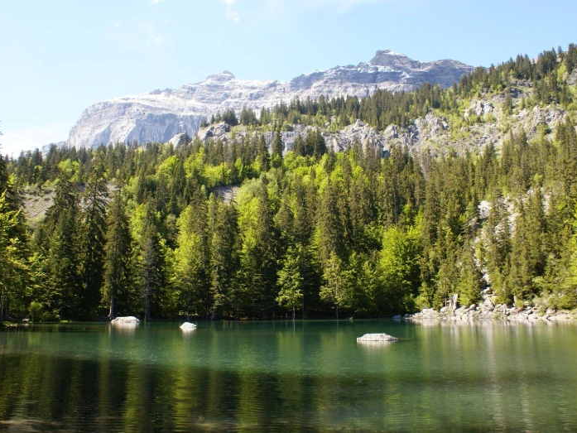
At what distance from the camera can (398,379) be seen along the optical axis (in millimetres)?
23825

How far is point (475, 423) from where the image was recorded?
15.7 metres

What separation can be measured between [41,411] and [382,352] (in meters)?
24.4

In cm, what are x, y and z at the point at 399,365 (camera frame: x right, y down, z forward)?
(627, 843, 2860)

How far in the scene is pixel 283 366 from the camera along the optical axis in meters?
28.6

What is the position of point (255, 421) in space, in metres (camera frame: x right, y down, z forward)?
(-1.04, 6.41, 15.66)

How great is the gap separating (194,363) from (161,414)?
1344 cm

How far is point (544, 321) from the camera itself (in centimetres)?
7148

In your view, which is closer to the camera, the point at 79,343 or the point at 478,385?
the point at 478,385

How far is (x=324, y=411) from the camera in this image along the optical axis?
676 inches

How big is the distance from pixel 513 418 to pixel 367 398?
17.0ft

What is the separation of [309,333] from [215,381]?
3452cm

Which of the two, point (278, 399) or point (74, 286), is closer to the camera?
point (278, 399)

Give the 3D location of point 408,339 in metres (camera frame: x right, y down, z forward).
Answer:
(10.79, 11.10, 45.50)

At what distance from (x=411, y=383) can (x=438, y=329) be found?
1640 inches

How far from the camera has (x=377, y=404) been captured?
60.0ft

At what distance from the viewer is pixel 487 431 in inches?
580

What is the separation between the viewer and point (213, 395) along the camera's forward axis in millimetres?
19791

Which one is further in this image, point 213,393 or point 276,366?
point 276,366

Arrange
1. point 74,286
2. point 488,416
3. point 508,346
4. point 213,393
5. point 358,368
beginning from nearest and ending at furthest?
point 488,416 → point 213,393 → point 358,368 → point 508,346 → point 74,286

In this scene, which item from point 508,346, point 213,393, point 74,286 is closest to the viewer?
point 213,393

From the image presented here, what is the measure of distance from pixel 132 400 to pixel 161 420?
3542 mm

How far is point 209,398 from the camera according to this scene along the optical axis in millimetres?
19119
